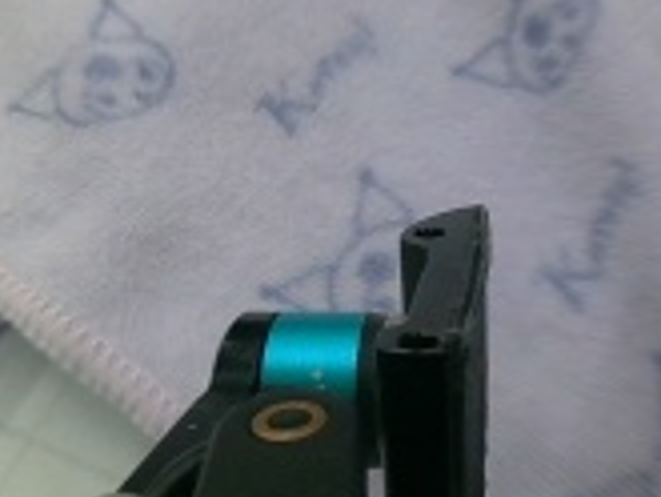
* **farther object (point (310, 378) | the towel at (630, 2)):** towel at (630, 2)
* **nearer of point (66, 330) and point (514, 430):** point (514, 430)
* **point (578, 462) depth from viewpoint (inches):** 4.9
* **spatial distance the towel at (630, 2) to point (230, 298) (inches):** 3.6
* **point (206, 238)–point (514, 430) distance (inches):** 2.4
